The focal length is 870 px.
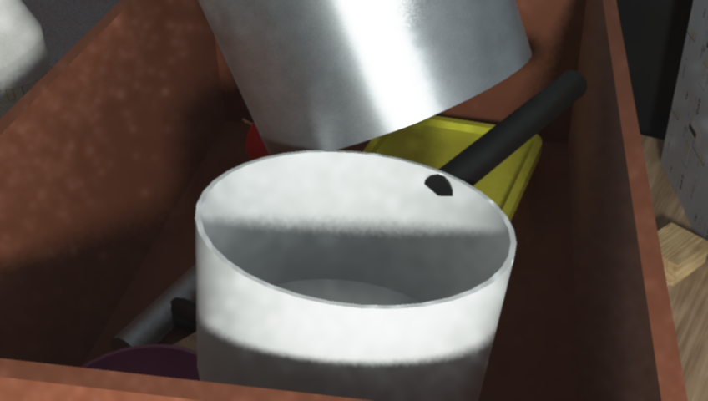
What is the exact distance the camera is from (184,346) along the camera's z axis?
2.162ft

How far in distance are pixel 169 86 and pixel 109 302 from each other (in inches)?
8.40

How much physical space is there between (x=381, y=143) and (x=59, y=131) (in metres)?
0.35

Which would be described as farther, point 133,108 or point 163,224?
point 163,224

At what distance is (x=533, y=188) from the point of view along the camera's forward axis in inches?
33.97

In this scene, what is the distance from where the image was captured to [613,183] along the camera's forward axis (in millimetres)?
548

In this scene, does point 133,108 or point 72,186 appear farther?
point 133,108

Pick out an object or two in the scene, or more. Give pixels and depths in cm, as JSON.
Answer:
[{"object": "pot", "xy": [361, 258], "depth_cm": 57.0}]

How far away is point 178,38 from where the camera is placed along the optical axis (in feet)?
2.72

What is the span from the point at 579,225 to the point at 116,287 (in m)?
0.39

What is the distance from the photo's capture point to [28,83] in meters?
0.76

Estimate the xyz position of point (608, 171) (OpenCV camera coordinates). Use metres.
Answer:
(0.168, -0.019, 0.577)

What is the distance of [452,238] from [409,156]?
339mm

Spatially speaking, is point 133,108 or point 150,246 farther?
point 150,246

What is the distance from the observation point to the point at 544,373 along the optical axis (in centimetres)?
66.0

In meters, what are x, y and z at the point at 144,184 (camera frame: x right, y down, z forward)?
(-0.186, -0.014, 0.775)

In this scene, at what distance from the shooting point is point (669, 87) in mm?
951

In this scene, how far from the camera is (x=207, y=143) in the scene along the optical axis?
0.93 m
